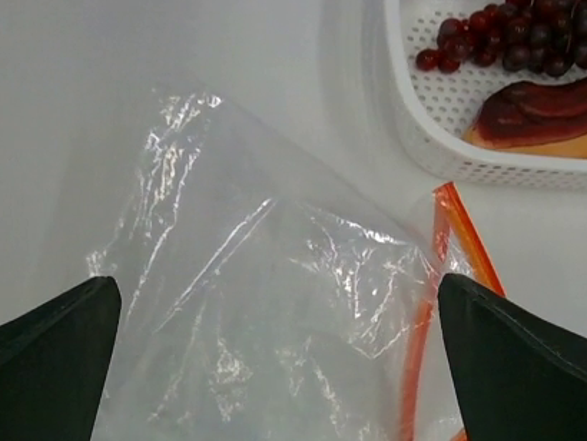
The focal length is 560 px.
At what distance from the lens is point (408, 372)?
417mm

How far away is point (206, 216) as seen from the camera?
439mm

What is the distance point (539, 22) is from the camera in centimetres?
48.1

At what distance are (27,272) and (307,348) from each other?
0.702ft

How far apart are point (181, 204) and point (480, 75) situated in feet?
0.970

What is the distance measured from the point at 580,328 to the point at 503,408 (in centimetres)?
38.8

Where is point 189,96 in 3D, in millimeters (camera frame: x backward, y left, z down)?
(-474, 89, -106)

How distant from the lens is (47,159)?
43.8 centimetres

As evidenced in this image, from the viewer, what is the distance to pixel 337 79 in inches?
19.65

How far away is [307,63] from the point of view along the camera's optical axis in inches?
19.73

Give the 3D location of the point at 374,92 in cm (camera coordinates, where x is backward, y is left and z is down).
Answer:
(-50.0, -7.1, -11.4)

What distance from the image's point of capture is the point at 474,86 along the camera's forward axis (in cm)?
51.0

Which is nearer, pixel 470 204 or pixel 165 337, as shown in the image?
pixel 165 337

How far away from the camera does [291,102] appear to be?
48.5 centimetres

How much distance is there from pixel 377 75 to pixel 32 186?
30.9cm

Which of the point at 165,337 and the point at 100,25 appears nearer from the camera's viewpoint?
the point at 165,337

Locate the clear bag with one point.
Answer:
[267,345]
